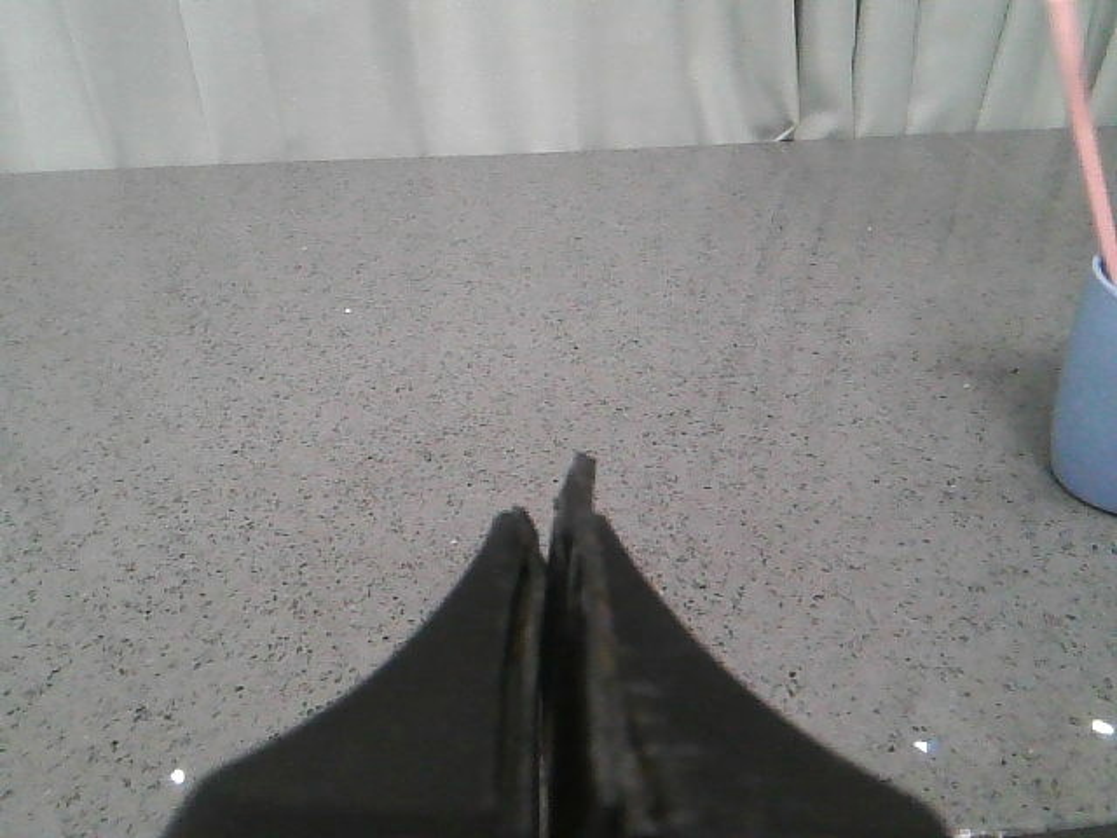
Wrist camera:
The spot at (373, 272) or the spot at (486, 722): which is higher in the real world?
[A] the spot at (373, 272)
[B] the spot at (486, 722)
B
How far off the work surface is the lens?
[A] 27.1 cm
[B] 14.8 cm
A
